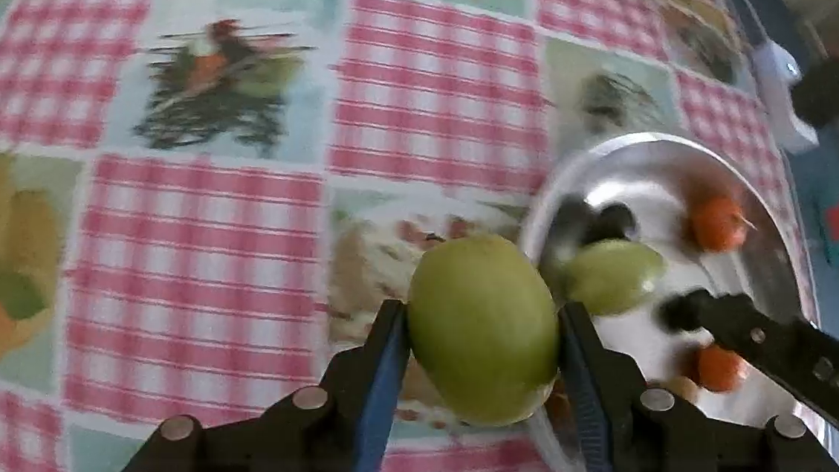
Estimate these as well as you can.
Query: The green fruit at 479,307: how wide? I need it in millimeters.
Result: about 34 mm
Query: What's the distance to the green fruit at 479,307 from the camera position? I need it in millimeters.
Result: about 98 mm
